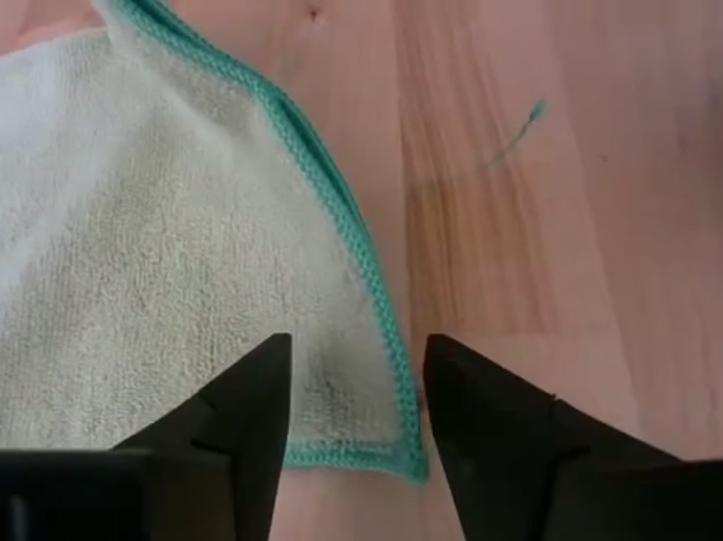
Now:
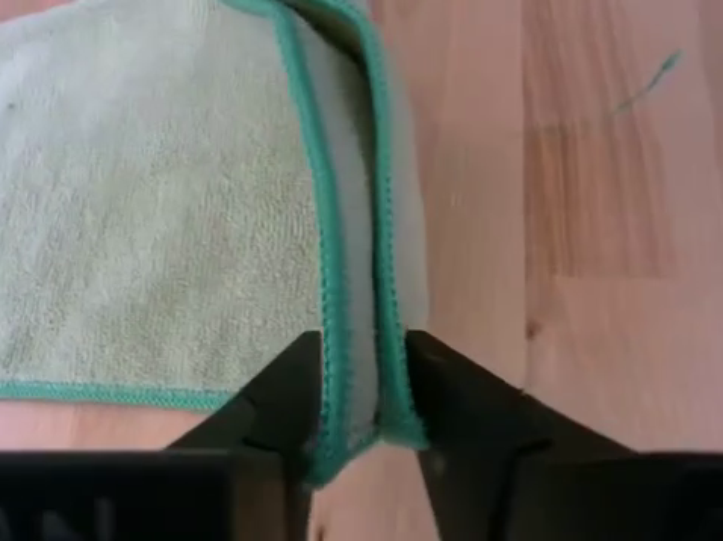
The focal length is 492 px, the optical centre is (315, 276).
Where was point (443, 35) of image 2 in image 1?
[325, 96]
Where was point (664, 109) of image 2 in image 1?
[535, 157]
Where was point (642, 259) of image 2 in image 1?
[525, 314]
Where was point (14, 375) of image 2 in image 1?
out of view
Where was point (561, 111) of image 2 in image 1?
[439, 165]
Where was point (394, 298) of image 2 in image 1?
moved
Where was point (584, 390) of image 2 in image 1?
hidden
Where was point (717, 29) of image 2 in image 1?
[576, 76]
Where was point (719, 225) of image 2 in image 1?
[595, 273]
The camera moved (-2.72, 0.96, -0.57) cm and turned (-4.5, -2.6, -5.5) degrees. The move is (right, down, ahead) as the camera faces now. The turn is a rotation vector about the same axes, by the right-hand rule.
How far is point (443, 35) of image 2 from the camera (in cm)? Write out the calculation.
In image 1: (325, 96)
Lens distortion: small
Corrected for the turn = (325, 96) rotated by (4.5, 2.6, 5.5) degrees = (368, 53)
Shift in x = 368 - 443 = -75 px
Pixels from centre = 368 - 315 = 53 px
Depth = (focal length × move right - pixels from centre × move ahead) / shift = (492 × (-2.72) - 53 × (-0.57)) / (-75) = (-1338.24 - (-30.21)) / (-75) = -1308.03 / (-75) = 17.4 cm
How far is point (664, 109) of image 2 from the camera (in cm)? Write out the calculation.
In image 1: (535, 157)
Lens distortion: small
Corrected for the turn = (535, 157) rotated by (4.5, 2.6, 5.5) degrees = (580, 136)
Shift in x = 580 - 664 = -84 px
Pixels from centre = 580 - 315 = 265 px
Depth = (focal length × move right - pixels from centre × move ahead) / shift = (492 × (-2.72) - 265 × (-0.57)) / (-84) = (-1338.24 - (-151.05)) / (-84) = -1187.19 / (-84) = 14.1 cm
